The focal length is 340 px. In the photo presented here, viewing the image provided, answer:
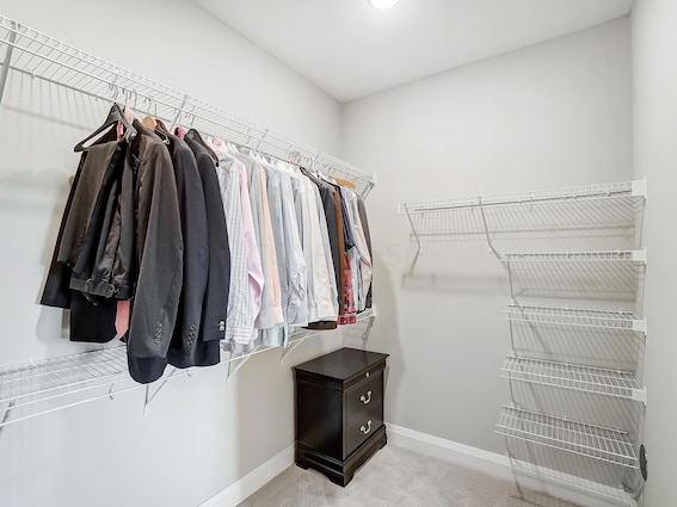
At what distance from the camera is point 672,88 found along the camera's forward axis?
124cm

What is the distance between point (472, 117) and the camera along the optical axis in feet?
7.52

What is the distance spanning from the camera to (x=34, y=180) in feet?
3.82

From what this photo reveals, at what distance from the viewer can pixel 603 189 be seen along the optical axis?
6.13 ft

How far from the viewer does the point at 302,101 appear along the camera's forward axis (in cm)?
244

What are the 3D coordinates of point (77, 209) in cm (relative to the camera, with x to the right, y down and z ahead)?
(-84, -14, 106)

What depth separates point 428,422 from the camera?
241 centimetres

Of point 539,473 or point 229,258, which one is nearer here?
point 229,258

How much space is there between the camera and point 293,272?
4.84 feet

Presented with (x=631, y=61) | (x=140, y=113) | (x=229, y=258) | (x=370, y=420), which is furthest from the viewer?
(x=370, y=420)

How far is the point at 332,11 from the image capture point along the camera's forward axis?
1.78 metres

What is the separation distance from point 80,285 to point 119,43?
107cm

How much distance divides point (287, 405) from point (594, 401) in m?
1.76

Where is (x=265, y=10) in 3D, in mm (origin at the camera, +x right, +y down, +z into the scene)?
(-381, -1263, 1761)

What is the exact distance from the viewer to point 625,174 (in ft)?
6.17

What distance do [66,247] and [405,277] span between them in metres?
2.02

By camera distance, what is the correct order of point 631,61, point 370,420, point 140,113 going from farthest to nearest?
point 370,420
point 631,61
point 140,113

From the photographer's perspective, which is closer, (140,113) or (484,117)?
(140,113)

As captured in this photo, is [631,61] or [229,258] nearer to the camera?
[229,258]

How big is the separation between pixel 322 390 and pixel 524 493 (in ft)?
4.18

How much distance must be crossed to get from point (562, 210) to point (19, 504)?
2.75m

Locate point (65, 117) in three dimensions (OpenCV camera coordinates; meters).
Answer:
(-1.03, -0.51, 1.24)
